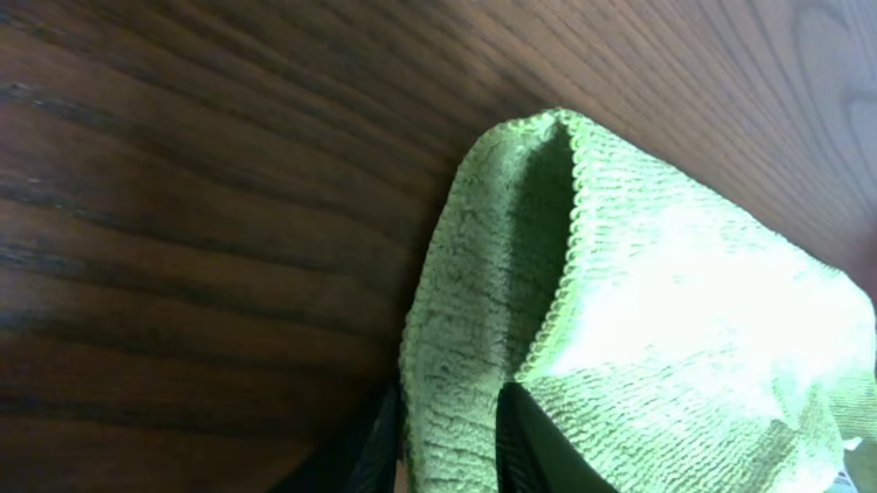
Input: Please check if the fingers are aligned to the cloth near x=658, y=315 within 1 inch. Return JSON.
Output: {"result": false}
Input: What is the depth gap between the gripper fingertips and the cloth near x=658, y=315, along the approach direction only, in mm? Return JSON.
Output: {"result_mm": 38}
